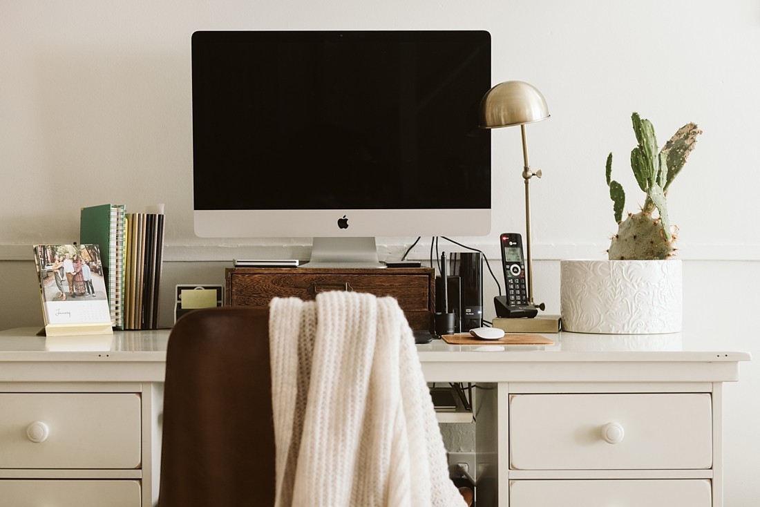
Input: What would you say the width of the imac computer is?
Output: 2.1 ft, roughly.
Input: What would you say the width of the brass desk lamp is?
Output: 0.5 ft, roughly.
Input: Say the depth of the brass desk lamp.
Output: That's 6.7 ft.
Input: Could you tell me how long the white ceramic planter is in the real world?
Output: I'd say 0.8 ft.
